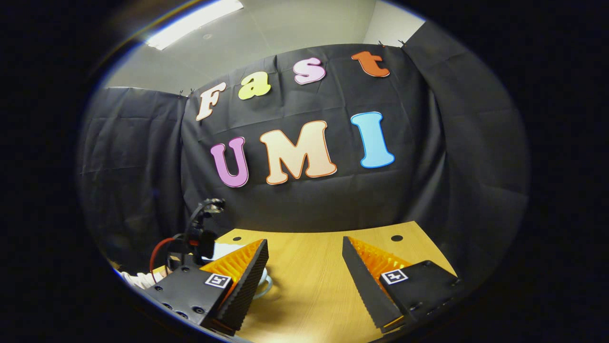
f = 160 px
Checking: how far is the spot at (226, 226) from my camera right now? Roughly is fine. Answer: Seen from the camera, the spot at (226, 226) lies at a depth of 96 centimetres.
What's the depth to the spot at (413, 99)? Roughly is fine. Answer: The distance between the lens and the spot at (413, 99) is 62 centimetres.
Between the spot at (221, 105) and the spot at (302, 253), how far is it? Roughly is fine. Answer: The 3D distance between the spot at (302, 253) and the spot at (221, 105) comes to 127 centimetres.
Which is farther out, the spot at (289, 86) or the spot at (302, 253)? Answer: Depth comparison of the spot at (289, 86) and the spot at (302, 253): the farther is the spot at (289, 86).
